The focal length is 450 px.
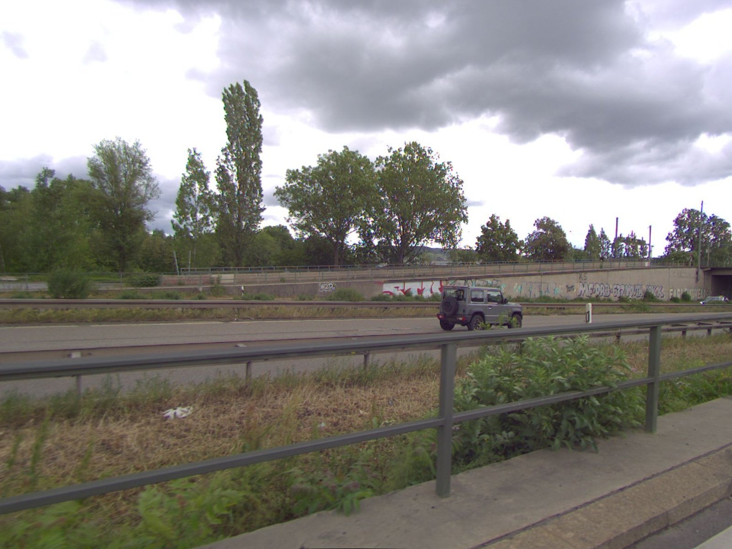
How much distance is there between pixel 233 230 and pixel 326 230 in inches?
381

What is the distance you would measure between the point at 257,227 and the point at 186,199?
933cm

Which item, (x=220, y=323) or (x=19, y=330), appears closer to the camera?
(x=19, y=330)

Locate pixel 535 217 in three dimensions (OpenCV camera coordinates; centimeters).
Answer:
(2803, -915, 7541)

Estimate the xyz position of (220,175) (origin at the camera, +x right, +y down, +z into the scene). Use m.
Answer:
(-14.96, -9.76, 45.86)

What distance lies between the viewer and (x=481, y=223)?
221ft

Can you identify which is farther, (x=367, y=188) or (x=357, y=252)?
(x=357, y=252)

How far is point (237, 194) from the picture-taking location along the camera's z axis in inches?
1807

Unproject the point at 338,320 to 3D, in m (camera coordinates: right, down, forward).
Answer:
(-1.11, 1.77, 17.95)

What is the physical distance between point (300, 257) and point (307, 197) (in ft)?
30.2

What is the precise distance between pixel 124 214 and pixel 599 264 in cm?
5902

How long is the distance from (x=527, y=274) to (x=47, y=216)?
160 ft

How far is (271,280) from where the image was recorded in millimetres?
34788

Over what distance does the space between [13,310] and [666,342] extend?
19911 mm

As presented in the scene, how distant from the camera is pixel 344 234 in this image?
56414 millimetres

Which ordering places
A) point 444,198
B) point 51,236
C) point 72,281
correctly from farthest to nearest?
point 444,198 → point 51,236 → point 72,281

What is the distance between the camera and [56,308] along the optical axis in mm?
14381

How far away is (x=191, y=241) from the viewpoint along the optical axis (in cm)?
4861

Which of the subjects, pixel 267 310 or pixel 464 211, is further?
pixel 464 211

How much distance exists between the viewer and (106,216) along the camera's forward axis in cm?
4055

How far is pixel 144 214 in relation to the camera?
132 feet

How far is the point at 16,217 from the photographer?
41.6 meters

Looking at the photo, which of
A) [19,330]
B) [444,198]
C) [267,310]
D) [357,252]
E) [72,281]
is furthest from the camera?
[357,252]
